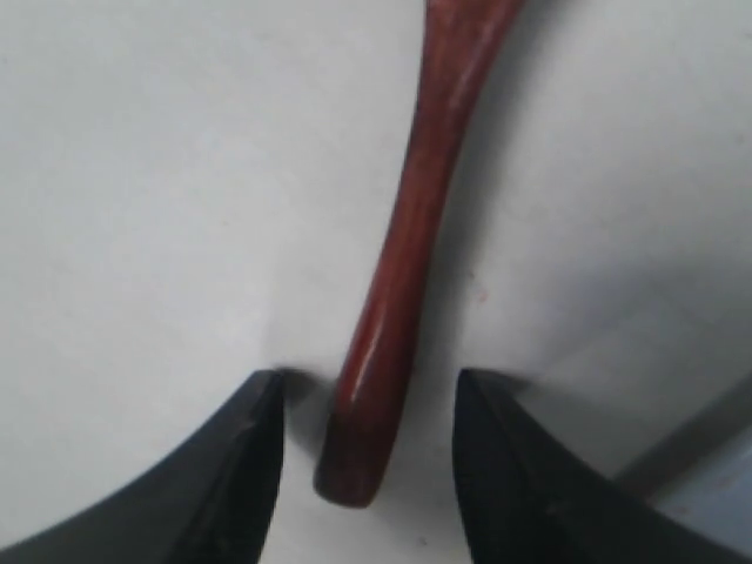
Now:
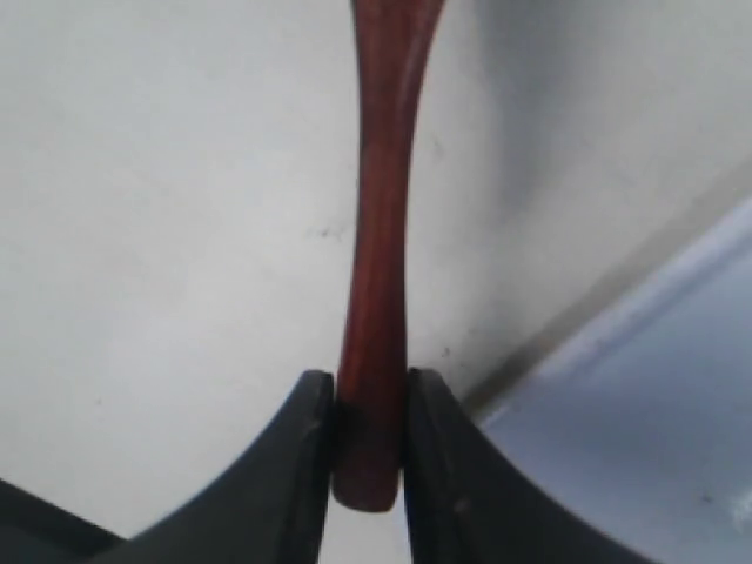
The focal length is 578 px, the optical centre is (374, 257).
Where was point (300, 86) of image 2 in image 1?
[321, 232]
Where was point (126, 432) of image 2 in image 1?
out of view
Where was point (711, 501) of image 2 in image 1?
out of view
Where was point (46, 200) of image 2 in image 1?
[48, 348]
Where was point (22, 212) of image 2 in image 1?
[24, 360]
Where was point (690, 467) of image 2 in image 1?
out of view
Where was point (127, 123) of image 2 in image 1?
[133, 273]
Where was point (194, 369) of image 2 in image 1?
hidden
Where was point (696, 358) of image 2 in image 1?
out of view
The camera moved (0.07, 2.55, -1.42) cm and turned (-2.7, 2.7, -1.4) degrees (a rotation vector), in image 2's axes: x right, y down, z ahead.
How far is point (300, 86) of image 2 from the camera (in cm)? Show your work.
Same point in image 1: (321, 232)
Lens distortion: small
Corrected for the turn = (321, 232) rotated by (2.7, -2.7, 1.4) degrees = (294, 203)
Parallax in y = 203 - 86 = 117 px
Pixels from centre = 203 - 257 = -54 px
Depth = (focal length * move down - pixels from centre * move ahead) / parallax = (578 * 2.55 - (-54) * (-1.42)) / 117 = (1473.9 - 76.68) / 117 = 1397.22 / 117 = 11.9 cm
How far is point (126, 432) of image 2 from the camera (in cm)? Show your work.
Same point in image 1: out of view, so can't triangulate
Estimated depth: about 18.5 cm
